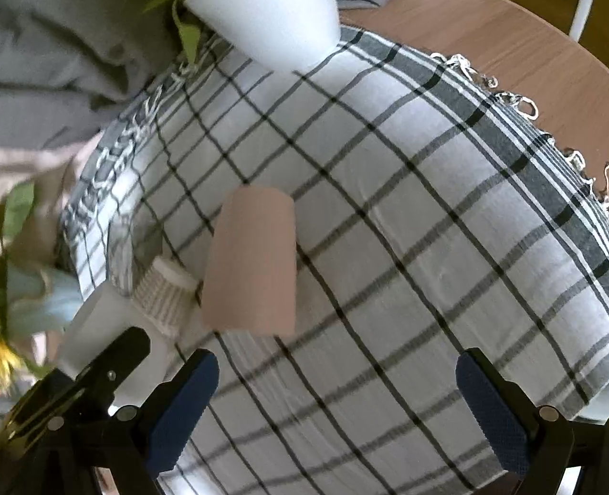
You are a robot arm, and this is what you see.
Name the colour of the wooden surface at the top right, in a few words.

Reddish brown

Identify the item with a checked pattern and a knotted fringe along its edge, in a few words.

A fringed cloth

Am I right that point [198, 228] is closer to the camera than the cloth seen at [428, 249], or not? (Y/N)

N

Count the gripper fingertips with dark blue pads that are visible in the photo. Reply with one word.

Two

